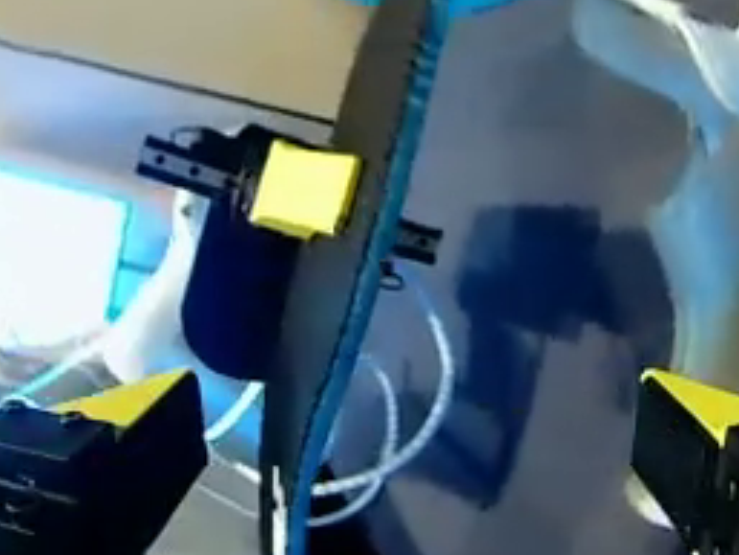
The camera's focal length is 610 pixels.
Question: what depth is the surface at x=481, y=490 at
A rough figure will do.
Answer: 50 centimetres

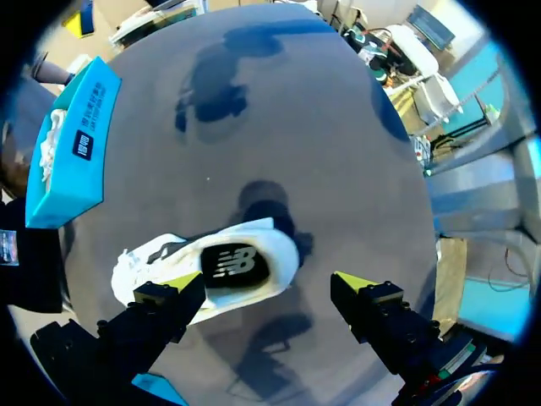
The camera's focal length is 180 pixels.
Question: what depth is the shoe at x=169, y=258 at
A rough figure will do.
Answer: 15 centimetres

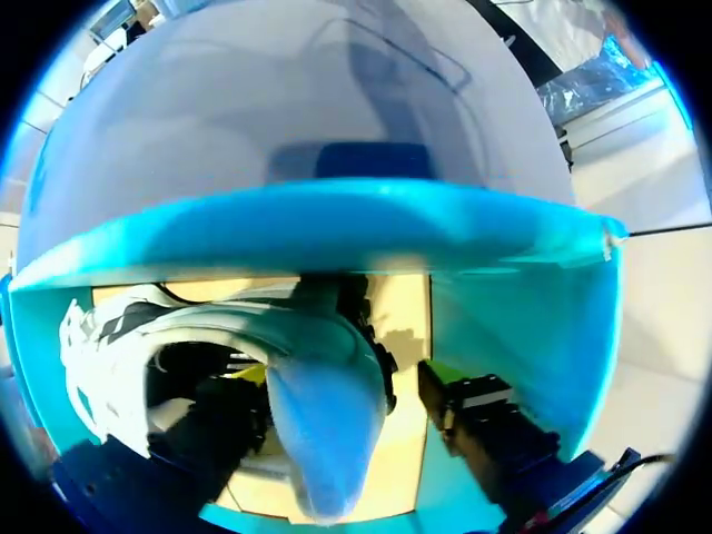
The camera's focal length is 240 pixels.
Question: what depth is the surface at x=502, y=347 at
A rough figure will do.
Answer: 8 centimetres

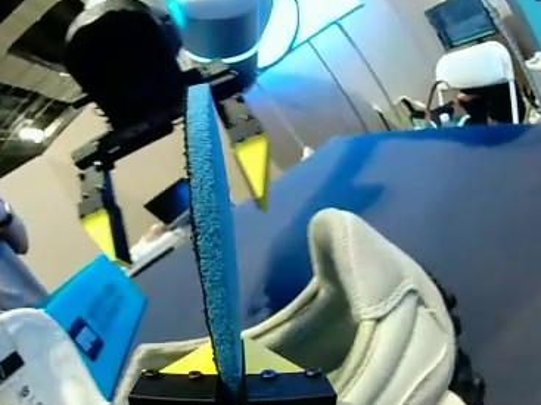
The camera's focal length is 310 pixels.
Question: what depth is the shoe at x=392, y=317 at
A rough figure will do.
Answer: 9 centimetres

